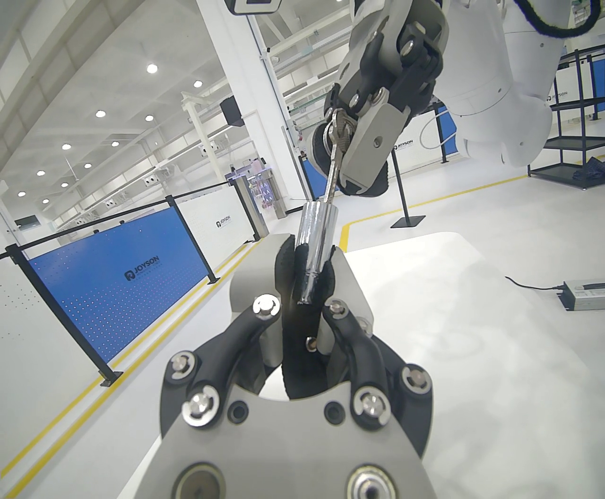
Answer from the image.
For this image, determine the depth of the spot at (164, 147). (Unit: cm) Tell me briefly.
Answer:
Around 578 cm.
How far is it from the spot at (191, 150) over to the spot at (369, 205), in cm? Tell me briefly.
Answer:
About 479 cm, straight-line.
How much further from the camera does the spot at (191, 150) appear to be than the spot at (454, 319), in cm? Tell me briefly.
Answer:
Estimated 540 cm.
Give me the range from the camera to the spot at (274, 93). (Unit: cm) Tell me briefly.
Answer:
Around 441 cm.
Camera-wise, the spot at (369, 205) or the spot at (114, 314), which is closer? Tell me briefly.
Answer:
The spot at (114, 314), I think.
